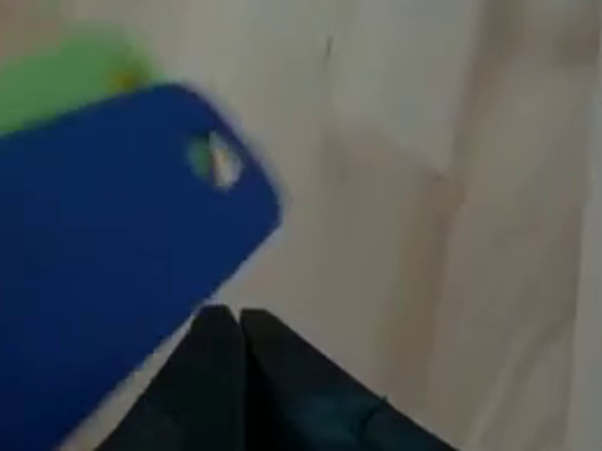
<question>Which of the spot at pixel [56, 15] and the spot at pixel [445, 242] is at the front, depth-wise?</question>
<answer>the spot at pixel [56, 15]</answer>
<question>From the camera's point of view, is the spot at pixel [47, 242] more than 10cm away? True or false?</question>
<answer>true</answer>
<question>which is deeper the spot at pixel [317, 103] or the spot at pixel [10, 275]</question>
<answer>the spot at pixel [317, 103]</answer>
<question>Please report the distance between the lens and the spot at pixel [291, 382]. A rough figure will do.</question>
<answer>8cm</answer>
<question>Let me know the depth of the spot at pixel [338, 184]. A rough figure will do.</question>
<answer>21cm</answer>
